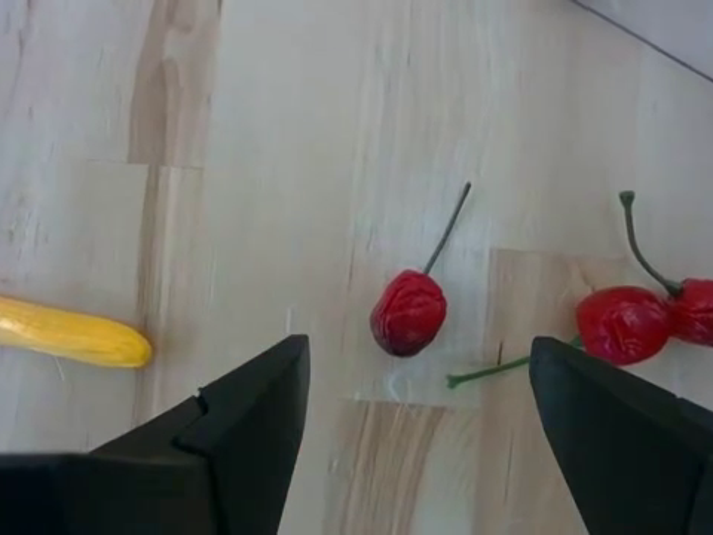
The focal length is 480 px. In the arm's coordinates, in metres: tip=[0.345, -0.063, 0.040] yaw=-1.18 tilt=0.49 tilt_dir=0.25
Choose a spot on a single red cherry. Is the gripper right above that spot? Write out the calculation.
Single red cherry: pixel (409, 311)
Going straight down, the gripper lands at: (410, 353)
Gap right in the image ≈ -0.001 m
Gap up in the image ≈ 0.011 m
Image right, in the arm's axes = (cos(yaw), sin(yaw)) = (cos(-1.18), sin(-1.18)) = (0.381, -0.925)
Image up, in the arm's axes = (-sin(yaw), cos(yaw)) = (0.925, 0.381)
Move = gap right × image right + gap up × image up = -0.001 × (0.381, -0.925) + 0.011 × (0.925, 0.381) = (0.010, 0.005) m
Target = tip + move = (0.345, -0.063) + (0.010, 0.005) = (0.355, -0.058) m
Length of the move = √(0.010² + 0.005²) = 0.011 m
Lined up (within 0.02 m)? 0.011 < 0.02, so yes
